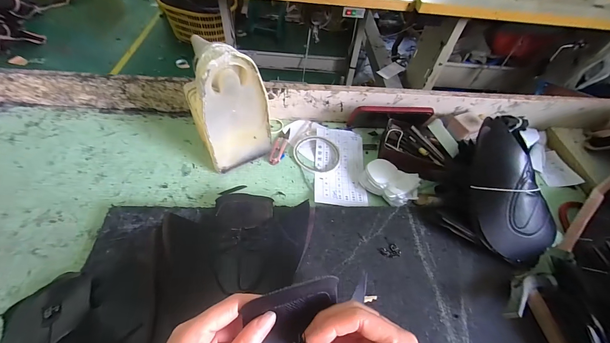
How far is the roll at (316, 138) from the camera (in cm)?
50.4
